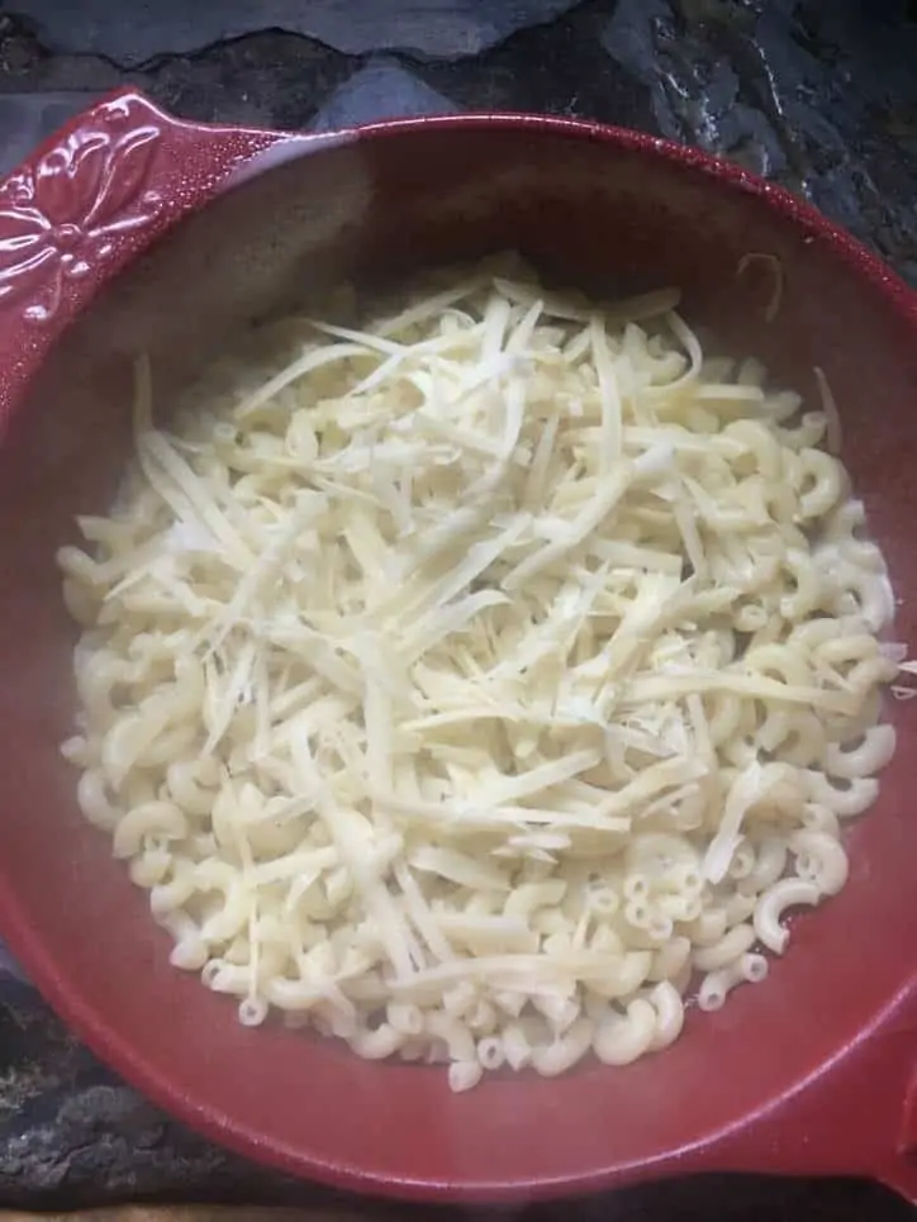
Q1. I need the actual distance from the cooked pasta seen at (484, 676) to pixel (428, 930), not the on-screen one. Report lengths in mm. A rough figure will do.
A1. approximately 66 millimetres

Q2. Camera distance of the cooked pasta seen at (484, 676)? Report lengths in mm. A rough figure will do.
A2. approximately 539 millimetres

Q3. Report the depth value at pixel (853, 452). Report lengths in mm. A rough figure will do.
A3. approximately 583 millimetres

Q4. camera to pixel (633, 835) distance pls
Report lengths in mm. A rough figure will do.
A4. approximately 542 millimetres

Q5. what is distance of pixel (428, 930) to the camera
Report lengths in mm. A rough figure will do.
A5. approximately 532 millimetres

